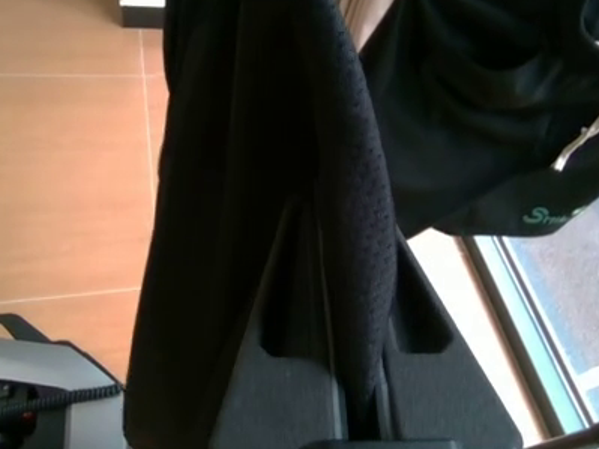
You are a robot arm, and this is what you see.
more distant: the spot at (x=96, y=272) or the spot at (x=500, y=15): spot at (x=96, y=272)
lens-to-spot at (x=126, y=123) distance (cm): 159.9
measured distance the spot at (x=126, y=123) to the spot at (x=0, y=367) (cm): 92.9
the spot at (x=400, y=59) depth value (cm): 59.0
